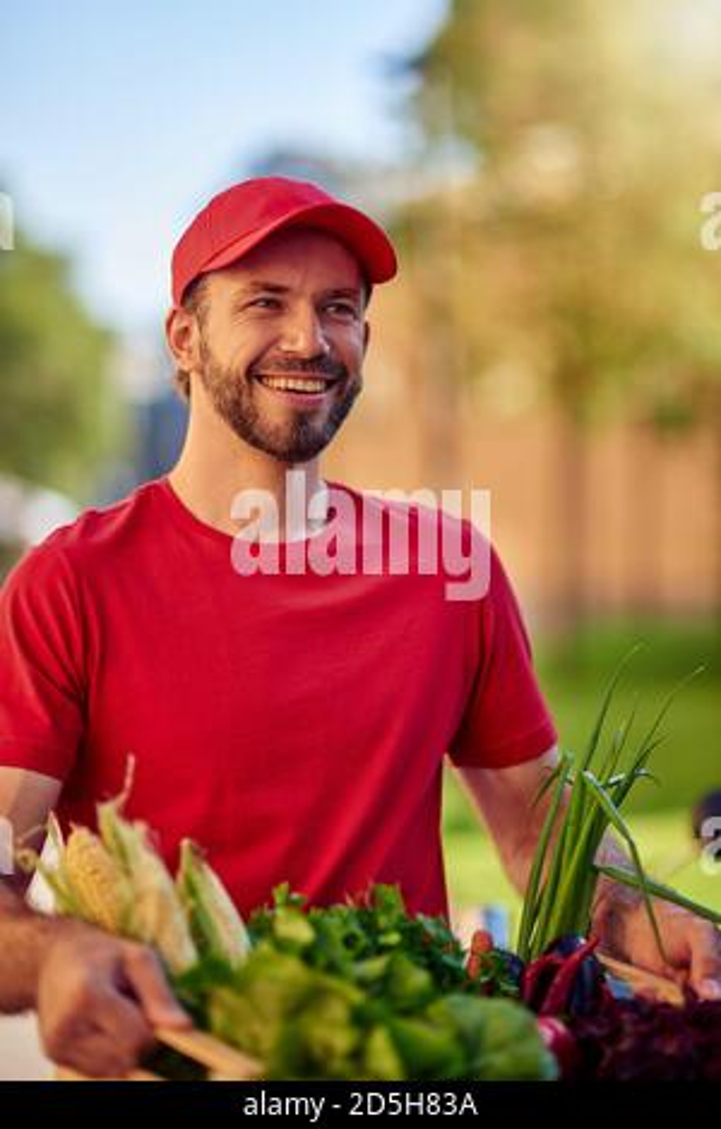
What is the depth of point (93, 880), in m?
2.06
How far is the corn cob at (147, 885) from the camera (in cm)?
203.1
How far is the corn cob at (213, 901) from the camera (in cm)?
207.6
